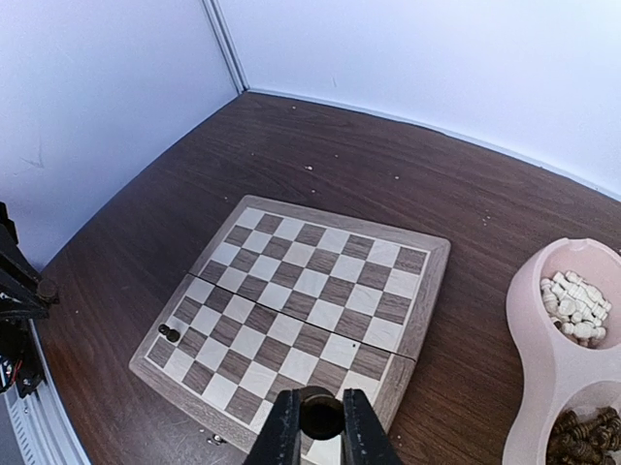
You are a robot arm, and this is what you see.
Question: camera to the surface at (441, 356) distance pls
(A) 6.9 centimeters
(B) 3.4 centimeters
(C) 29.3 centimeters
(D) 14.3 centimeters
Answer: C

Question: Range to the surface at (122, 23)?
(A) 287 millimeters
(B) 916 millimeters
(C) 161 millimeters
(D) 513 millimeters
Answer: D

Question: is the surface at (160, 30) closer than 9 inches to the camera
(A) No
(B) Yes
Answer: A

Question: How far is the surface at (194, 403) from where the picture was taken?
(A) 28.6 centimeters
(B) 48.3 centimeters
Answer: A

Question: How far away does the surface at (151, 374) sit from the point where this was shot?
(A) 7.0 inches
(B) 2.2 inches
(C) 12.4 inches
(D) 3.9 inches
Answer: C

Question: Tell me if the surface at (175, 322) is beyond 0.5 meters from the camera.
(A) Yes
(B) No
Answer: B

